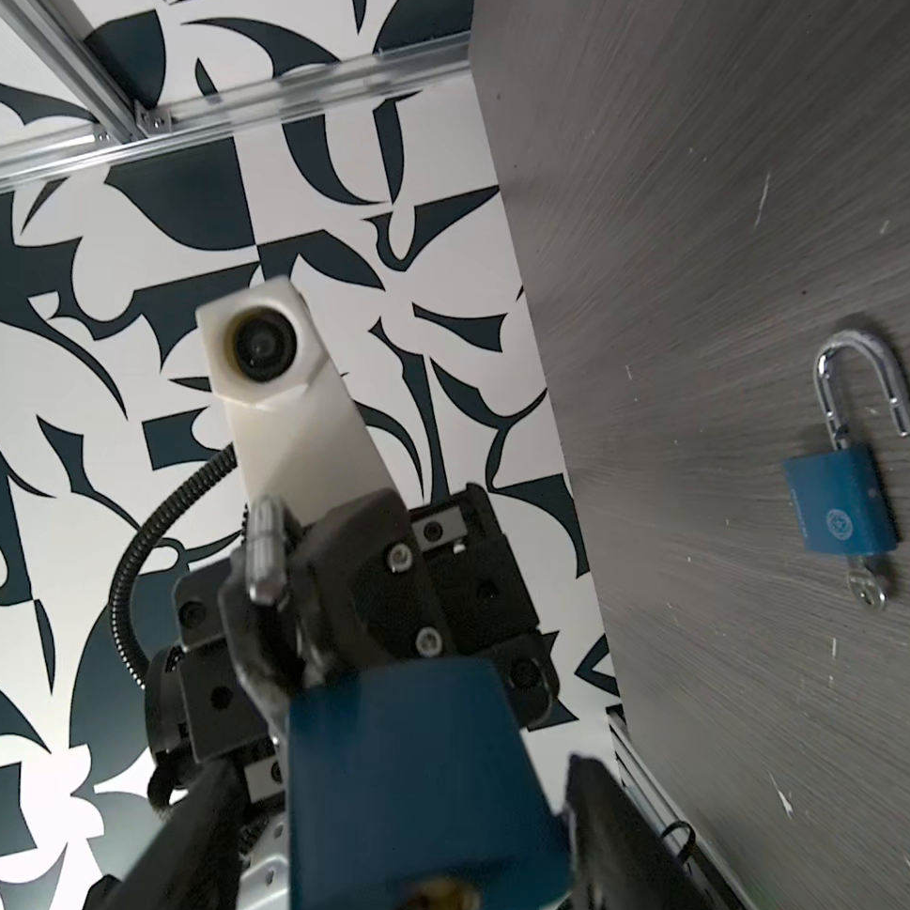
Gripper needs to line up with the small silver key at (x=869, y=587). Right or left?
Right

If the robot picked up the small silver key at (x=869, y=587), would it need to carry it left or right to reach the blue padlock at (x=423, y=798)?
Left

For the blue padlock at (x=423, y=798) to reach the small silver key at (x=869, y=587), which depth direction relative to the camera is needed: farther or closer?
Farther

